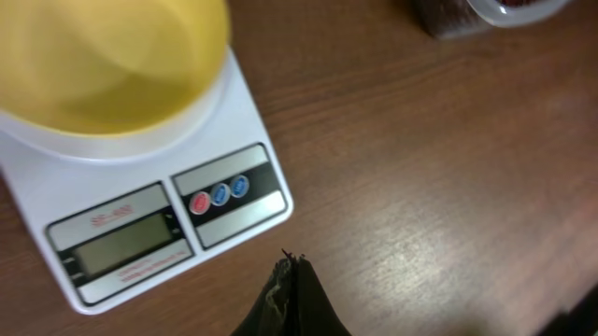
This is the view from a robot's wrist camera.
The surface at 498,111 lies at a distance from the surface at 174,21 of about 0.348 meters.
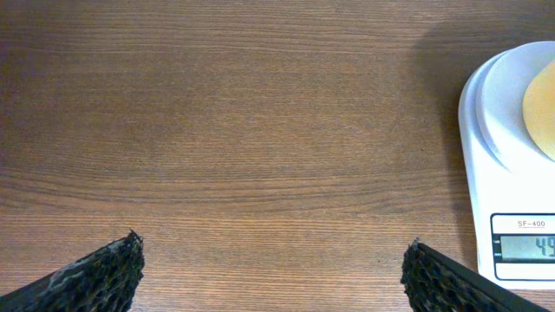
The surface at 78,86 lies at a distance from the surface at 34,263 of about 0.179 meters.
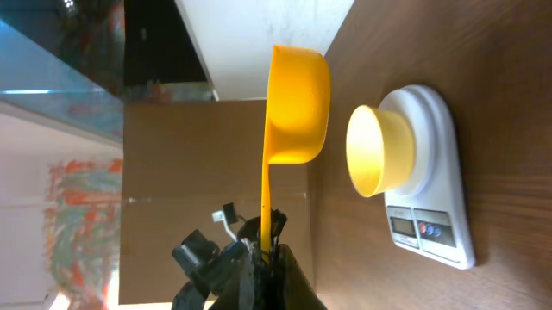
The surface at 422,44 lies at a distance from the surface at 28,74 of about 1.267 meters.
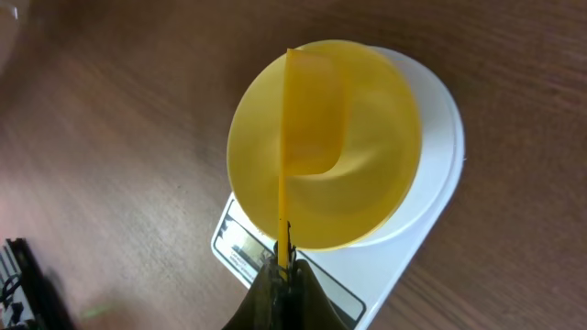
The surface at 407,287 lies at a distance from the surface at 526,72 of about 0.165 meters.
